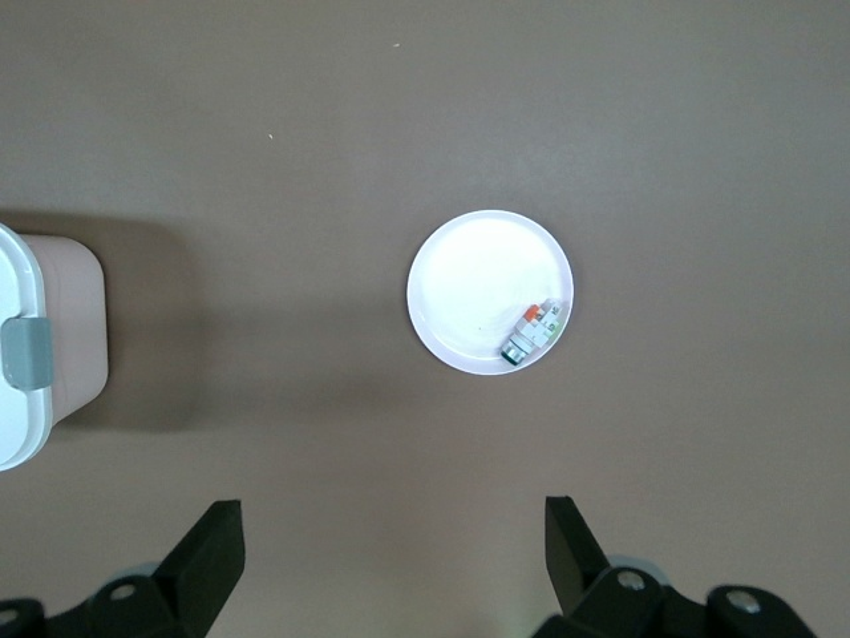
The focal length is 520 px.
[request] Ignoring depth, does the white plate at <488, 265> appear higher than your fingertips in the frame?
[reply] yes
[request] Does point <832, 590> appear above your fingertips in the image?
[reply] no
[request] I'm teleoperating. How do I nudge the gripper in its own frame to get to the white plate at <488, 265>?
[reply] right by 8.3 cm, then up by 7.4 cm, then forward by 42.7 cm
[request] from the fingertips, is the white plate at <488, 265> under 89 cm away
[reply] yes
